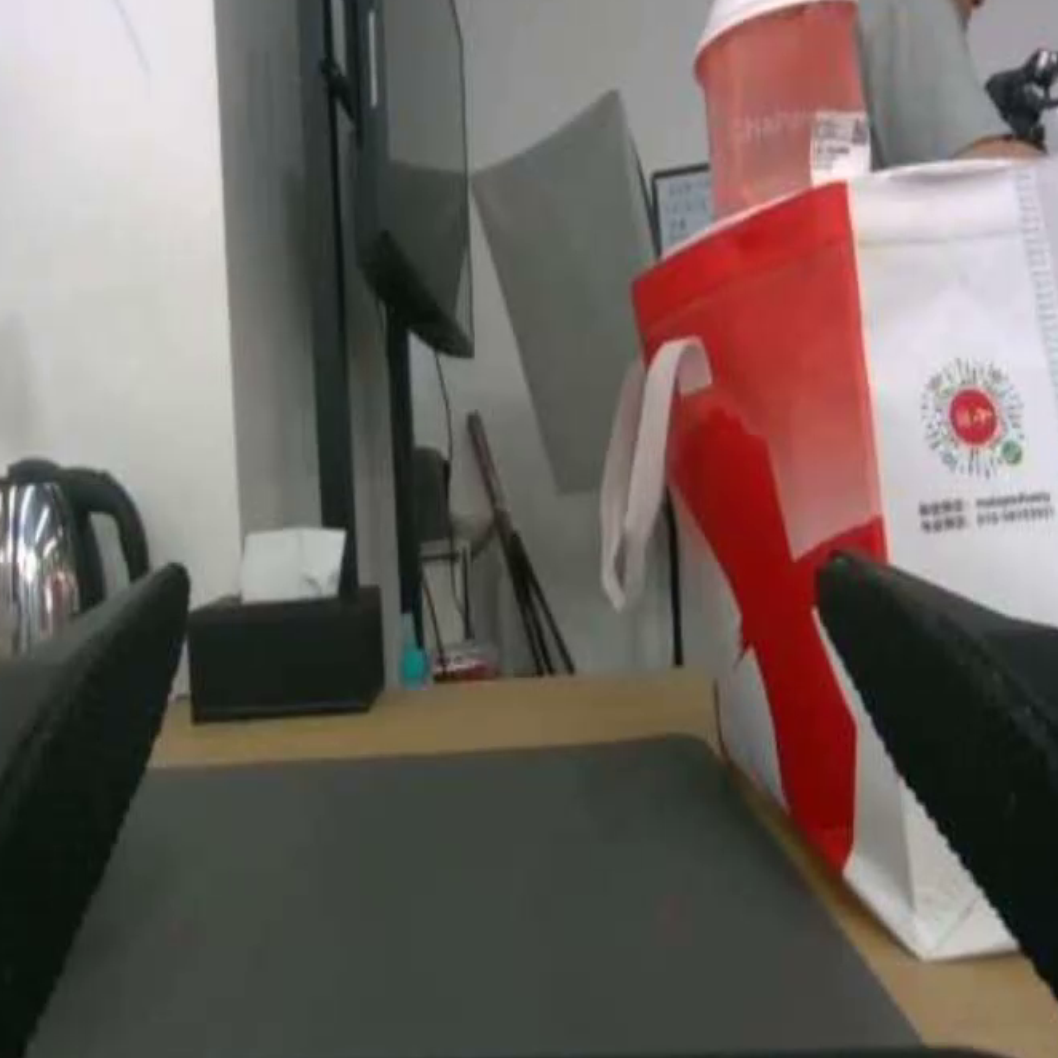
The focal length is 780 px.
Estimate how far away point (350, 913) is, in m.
0.445
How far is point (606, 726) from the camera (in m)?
0.736
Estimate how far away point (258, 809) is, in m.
0.607
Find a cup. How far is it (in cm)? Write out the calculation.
Location: (785, 83)
Edge pixels: (694, 74), (858, 59)
Apparent size = √((858 - 694)² + (74 - 59)²) = 165 px
True size ≈ 8.7 cm
Distance from the camera = focal length × true size / apparent size = 780 × 8.7 / 165 = 41.1 cm
